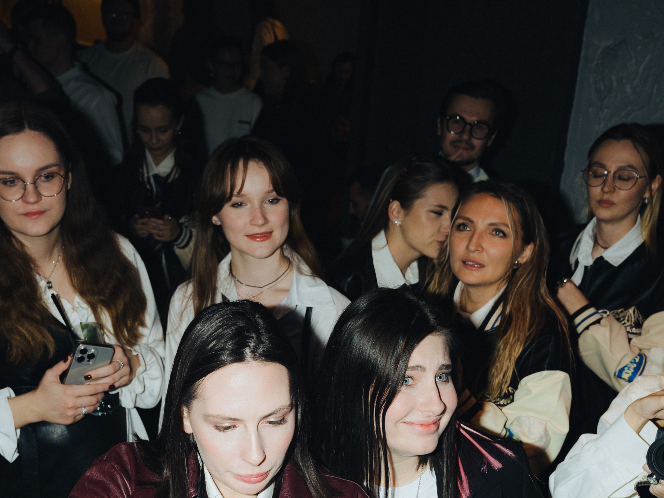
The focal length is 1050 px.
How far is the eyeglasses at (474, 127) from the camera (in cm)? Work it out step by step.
Edges: (445, 121), (490, 132)
Actual span ≈ 13.7 cm
Apparent span = √((490 − 445)² + (132 − 121)²) = 46 px
Depth = focal length × actual span / apparent span = 1050 × 13.7 / 46 = 312.7 cm
